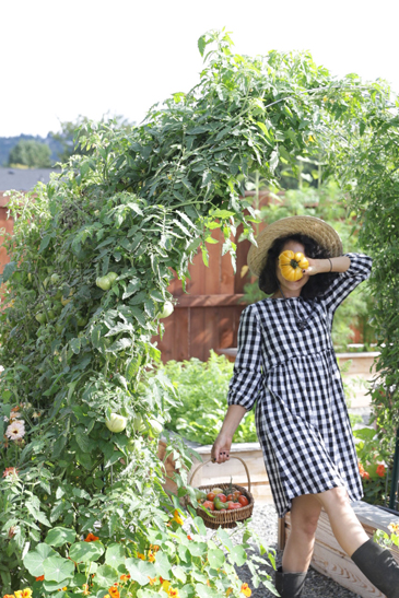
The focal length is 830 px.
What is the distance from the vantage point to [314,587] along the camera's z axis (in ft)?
12.5

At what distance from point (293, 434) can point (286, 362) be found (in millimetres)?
274

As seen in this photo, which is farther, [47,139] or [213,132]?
[47,139]

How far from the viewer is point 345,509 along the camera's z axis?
2.93m

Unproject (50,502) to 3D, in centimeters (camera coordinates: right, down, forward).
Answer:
(-46, 63, 271)

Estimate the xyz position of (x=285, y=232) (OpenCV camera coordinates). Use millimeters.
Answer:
(350, -271, 3318)

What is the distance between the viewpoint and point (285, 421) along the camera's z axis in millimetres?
3023

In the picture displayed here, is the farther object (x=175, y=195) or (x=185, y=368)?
(x=185, y=368)

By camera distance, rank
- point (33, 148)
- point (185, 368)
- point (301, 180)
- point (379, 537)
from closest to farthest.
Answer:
point (379, 537) → point (185, 368) → point (301, 180) → point (33, 148)

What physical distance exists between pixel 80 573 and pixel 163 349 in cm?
573

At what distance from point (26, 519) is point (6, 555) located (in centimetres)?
22

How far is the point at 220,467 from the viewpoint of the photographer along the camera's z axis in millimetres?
4883

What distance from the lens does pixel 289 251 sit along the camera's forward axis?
10.3ft

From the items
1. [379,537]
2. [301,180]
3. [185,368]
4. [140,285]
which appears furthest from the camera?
[301,180]

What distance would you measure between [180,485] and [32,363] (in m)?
0.66

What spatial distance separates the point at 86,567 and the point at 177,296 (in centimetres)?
579

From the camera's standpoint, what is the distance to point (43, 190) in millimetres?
3156

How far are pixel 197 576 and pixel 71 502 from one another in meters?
0.45

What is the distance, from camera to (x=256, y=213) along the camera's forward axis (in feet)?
9.67

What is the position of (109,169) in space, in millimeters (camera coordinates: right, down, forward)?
(-298, -435, 2789)

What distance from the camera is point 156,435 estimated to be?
2.72m

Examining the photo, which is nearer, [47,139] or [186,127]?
[186,127]

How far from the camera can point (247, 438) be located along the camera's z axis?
5401 millimetres
